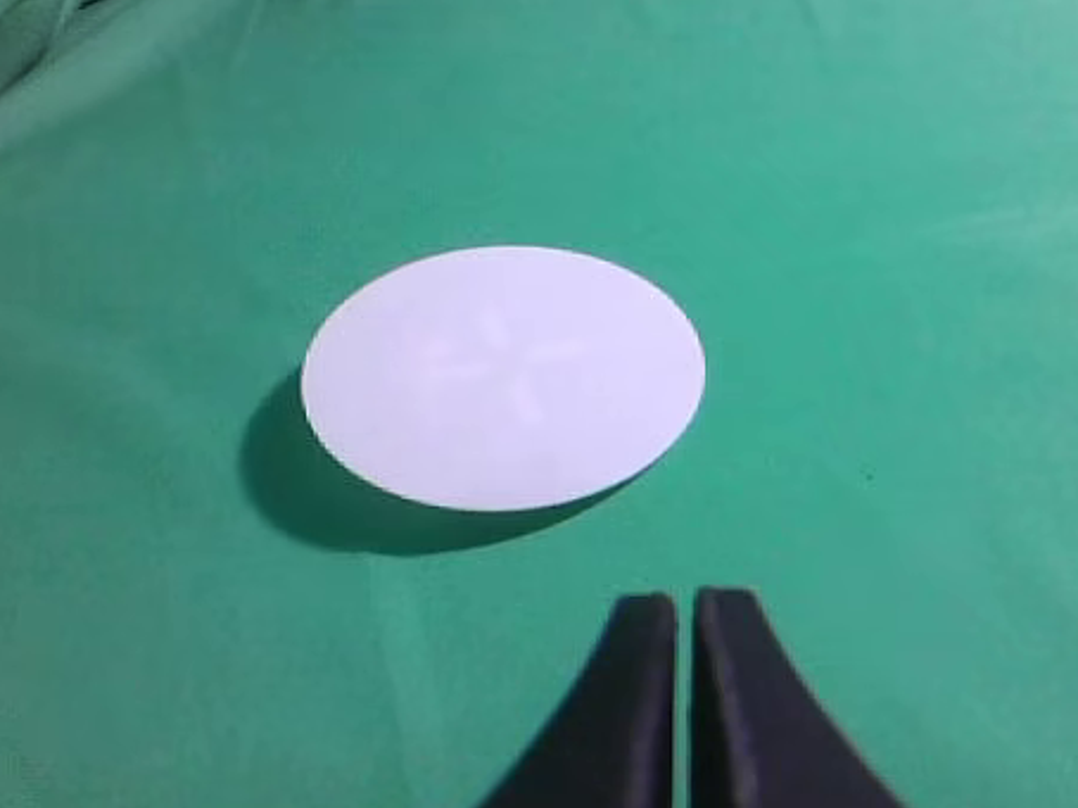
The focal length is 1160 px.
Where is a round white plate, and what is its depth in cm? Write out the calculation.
Pixel: (490, 379)
Edge pixels: (302, 379), (704, 379)
Size in pixels = 704 − 302 = 402 px
Physical size ≈ 11.8 cm
Distance = focal length × physical size ÷ size in pixels = 1160 × 11.8 ÷ 402 = 34.0 cm
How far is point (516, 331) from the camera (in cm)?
36.2
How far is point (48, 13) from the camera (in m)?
0.545
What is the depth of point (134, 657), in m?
0.288
